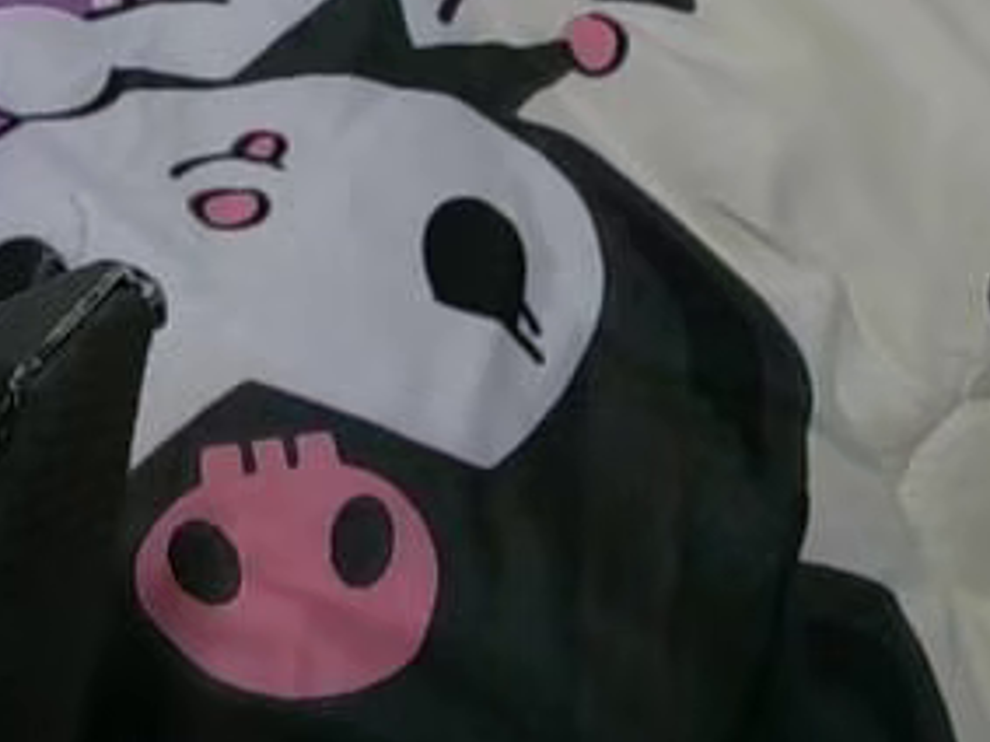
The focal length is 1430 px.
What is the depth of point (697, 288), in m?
0.221
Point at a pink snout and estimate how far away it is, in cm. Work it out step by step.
Pixel: (288, 572)
Edges: (191, 491), (404, 666)
Apparent size = sqrt((404 - 191)^2 + (666 - 491)^2) = 276 px
Real size ≈ 3.5 cm
Distance from the camera = focal length * real size / apparent size = 1430 * 3.5 / 276 = 18.1 cm
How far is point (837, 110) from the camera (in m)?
0.248
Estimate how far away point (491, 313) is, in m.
0.208
